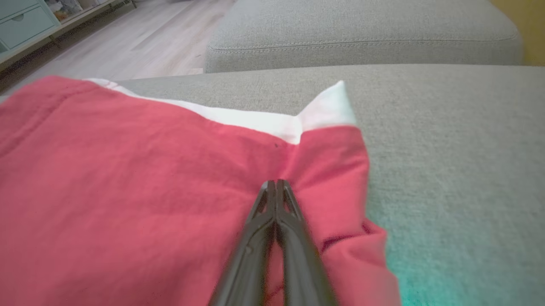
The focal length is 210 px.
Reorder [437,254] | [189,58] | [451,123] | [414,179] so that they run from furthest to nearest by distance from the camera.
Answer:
[189,58], [451,123], [414,179], [437,254]

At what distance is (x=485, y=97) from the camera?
0.15m

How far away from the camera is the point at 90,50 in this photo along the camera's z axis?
1.49m

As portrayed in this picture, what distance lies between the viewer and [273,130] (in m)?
0.12

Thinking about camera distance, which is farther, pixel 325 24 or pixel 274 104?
pixel 325 24

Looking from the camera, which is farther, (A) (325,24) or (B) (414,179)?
(A) (325,24)

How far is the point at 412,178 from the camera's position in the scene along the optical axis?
0.10 m

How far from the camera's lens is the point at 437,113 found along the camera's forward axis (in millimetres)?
136

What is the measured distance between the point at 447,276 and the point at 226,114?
138 mm

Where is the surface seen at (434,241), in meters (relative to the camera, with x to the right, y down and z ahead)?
(0.066, 0.029, 0.084)

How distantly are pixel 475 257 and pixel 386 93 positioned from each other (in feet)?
0.41

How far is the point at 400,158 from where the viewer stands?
4.45 inches

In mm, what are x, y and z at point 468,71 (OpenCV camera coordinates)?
(174, -87, 177)

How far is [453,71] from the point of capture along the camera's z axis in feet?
0.60

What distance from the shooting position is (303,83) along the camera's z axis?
0.596 feet

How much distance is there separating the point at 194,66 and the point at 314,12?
2.985 feet

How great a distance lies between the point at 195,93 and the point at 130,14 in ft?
8.86
